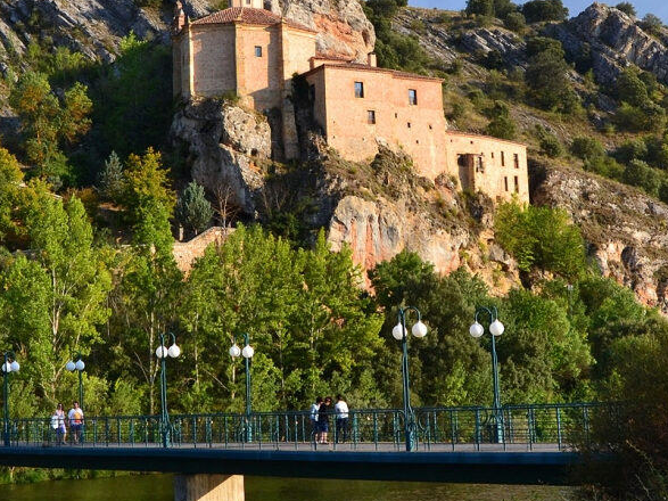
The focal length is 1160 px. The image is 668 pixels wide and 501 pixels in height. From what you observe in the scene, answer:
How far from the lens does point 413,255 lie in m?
67.7

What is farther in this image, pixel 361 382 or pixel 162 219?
pixel 162 219

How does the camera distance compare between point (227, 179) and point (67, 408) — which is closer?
point (67, 408)

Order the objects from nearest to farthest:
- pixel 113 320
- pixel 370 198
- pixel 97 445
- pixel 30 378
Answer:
pixel 97 445 → pixel 30 378 → pixel 113 320 → pixel 370 198

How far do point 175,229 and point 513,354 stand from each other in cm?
2617

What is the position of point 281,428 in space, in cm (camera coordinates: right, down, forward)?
(-199, 678, 4429)

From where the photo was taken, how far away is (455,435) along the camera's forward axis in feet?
91.5

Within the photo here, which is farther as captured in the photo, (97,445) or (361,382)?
(361,382)

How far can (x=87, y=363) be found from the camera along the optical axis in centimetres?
5642

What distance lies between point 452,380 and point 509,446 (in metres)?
31.0

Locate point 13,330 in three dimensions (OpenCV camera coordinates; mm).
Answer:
(-14398, 3599, 52054)

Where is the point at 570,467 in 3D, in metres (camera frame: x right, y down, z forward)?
(4.10, 3.76, 20.22)

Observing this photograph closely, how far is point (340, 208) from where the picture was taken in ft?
246

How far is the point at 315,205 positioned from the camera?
75.7 metres

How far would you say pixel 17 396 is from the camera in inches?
1985

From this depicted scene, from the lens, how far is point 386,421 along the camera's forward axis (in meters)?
32.8

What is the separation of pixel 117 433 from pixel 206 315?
18.6 m

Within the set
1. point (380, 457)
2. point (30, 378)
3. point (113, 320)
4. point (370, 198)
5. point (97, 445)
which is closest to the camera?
point (380, 457)

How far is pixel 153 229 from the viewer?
2556 inches

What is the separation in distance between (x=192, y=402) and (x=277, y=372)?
4439 millimetres

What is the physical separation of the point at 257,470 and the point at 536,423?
6.58 metres

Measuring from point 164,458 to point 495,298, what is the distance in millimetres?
45403

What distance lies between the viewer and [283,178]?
78.8 metres
